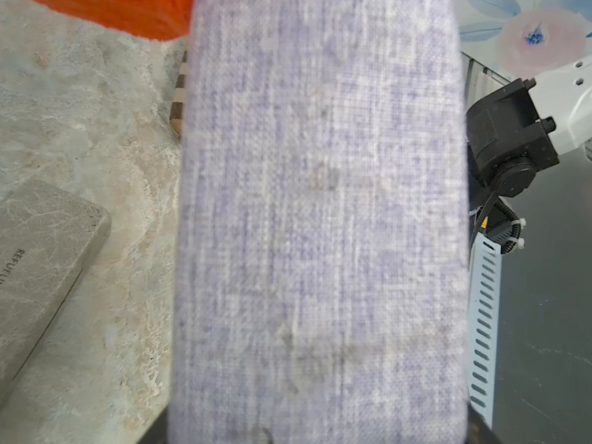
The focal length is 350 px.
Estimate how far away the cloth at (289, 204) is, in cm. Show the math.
True size ~ 5.6 cm
Edges: (180, 204), (466, 204)
Apparent size = 466 - 180 = 286 px
Distance = focal length * true size / apparent size = 350 * 5.6 / 286 = 6.9 cm
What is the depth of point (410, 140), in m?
0.068
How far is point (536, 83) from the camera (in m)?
0.328
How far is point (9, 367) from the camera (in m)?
0.220
